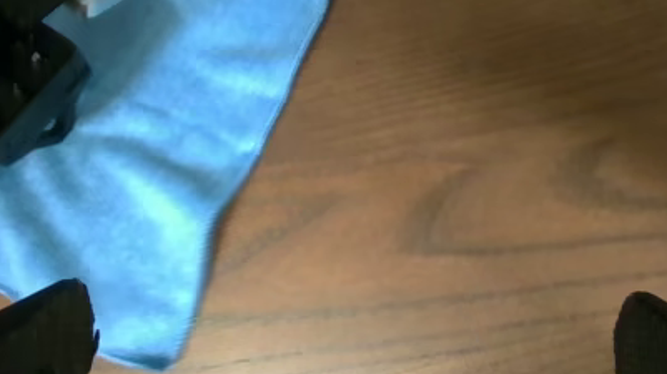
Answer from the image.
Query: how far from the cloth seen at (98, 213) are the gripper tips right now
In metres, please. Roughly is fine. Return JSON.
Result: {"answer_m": 0.28}
